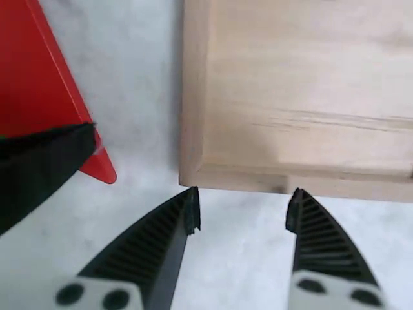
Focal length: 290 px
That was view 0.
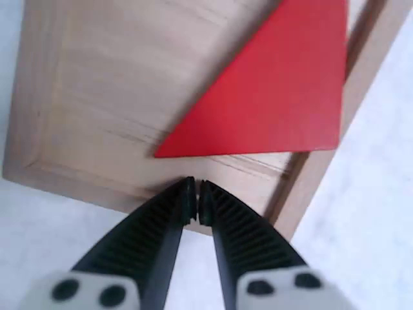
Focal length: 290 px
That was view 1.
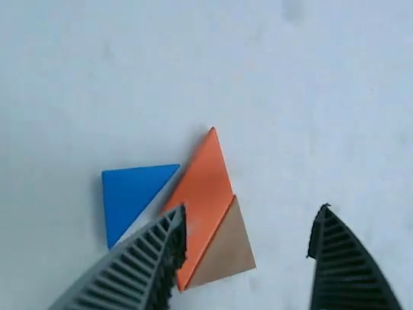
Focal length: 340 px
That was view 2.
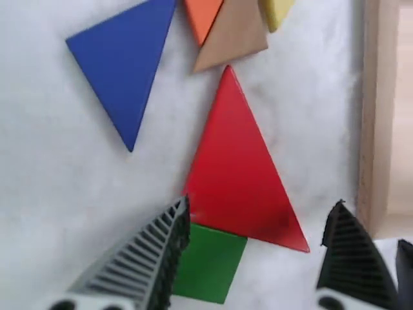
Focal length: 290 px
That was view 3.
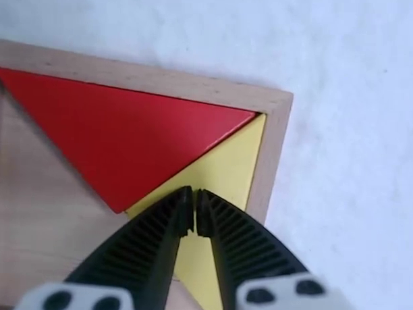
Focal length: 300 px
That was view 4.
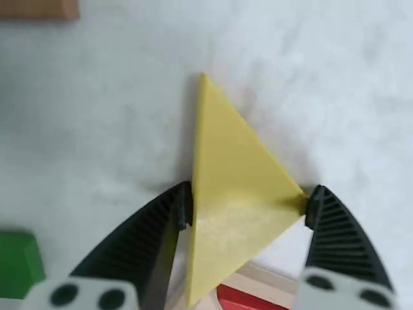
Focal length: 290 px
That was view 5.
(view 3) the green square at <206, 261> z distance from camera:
0.139 m
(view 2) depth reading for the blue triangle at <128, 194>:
0.146 m
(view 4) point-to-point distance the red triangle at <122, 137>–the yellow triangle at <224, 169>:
0.043 m
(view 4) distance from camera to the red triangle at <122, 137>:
0.121 m
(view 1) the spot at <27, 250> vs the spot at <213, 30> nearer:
the spot at <213, 30>
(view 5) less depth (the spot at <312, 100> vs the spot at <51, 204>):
the spot at <312, 100>
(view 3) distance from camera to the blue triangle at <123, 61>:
0.113 m
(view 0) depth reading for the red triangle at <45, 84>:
0.123 m
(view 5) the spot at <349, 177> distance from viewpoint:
0.115 m
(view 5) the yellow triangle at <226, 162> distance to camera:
0.109 m
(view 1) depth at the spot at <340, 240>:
0.136 m
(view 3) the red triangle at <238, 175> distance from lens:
0.133 m
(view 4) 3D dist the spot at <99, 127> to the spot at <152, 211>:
0.039 m
